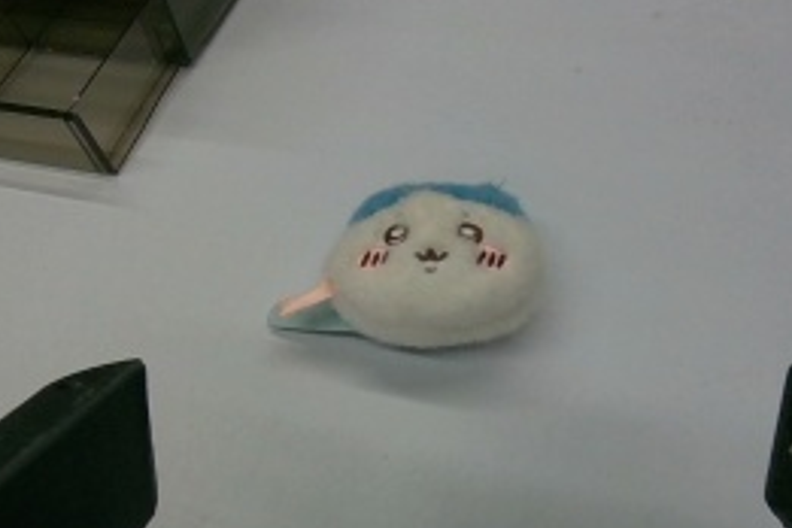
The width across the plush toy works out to 2.4 in.
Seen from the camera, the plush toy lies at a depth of 7.0 in.
